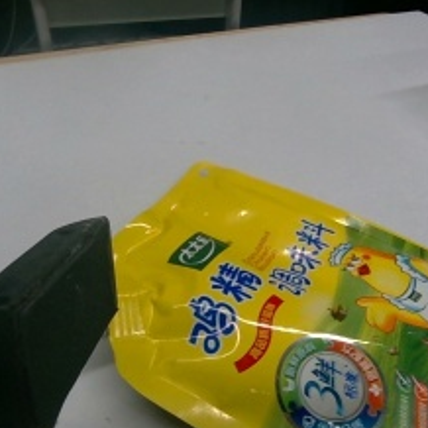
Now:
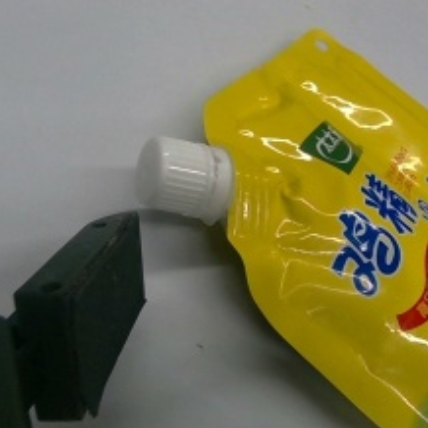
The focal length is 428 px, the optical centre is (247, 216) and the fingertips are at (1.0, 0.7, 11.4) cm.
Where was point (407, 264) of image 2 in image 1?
[241, 323]
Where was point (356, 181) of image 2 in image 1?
[207, 274]
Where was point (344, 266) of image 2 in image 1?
[197, 337]
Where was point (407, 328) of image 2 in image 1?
[243, 370]
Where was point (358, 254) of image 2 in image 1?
[206, 326]
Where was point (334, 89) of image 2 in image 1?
[210, 203]
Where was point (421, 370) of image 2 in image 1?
[258, 397]
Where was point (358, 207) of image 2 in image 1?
[205, 292]
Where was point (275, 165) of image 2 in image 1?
[149, 280]
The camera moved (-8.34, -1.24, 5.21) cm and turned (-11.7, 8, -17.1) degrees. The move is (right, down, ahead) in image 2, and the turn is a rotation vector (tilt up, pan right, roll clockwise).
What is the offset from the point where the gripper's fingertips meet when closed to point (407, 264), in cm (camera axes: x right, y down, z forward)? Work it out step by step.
In image 1: (241, 323)
Lens distortion: small
Corrected for the turn = (241, 323) rotated by (11.7, -8, 17.1) degrees = (164, 220)
Parallax in x = 164 - 407 = -243 px
Pixels from centre = 164 - 247 = -83 px
Depth = (focal length * move right - pixels from centre * move ahead) / parallax = (428 * (-8.34) - (-83) * 5.21) / (-243) = (-3569.52 - (-432.43)) / (-243) = -3137.09 / (-243) = 12.9 cm
Right of the camera = (x - centre x) * depth / focal length = (407 - 247) * 12.9 / 428 = 4.8 cm
Down from the camera = (y - centre y) * depth / focal length = (264 - 216) * 12.9 / 428 = 1.4 cm
Offset = (right, down, depth) - fingertips = (4.8, 1.4, 12.9) - (1.0, 0.7, 11.4) = (3.8, 0.7, 1.5) cm
Between the fingers? maybe
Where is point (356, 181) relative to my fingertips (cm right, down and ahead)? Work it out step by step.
In image 1: (207, 274)
Lens distortion: small
Corrected for the turn = (207, 274) rotated by (11.7, -8, 17.1) degrees = (144, 164)
Parallax in x = 144 - 356 = -212 px
Pixels from centre = 144 - 247 = -103 px
Depth = (focal length * move right - pixels from centre * move ahead) / parallax = (428 * (-8.34) - (-103) * 5.21) / (-212) = (-3569.52 - (-536.63)) / (-212) = -3032.89 / (-212) = 14.3 cm
Right of the camera = (x - centre x) * depth / focal length = (356 - 247) * 14.3 / 428 = 3.6 cm
Down from the camera = (y - centre y) * depth / focal length = (181 - 216) * 14.3 / 428 = -1.2 cm
Offset = (right, down, depth) - fingertips = (3.6, -1.2, 14.3) - (1.0, 0.7, 11.4) = (2.6, -1.9, 2.9) cm
Between the fingers? no
